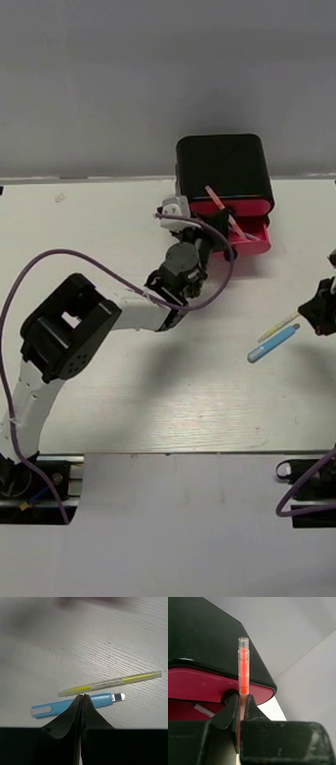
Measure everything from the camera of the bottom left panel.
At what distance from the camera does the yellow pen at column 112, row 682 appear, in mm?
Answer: About 242 millimeters.
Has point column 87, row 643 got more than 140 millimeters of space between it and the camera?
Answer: Yes.
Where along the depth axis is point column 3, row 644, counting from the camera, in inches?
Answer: About 12 inches.
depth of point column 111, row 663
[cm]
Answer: About 25 centimeters.
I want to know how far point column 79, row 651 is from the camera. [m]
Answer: About 0.27 meters.
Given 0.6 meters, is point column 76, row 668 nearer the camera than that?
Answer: Yes.
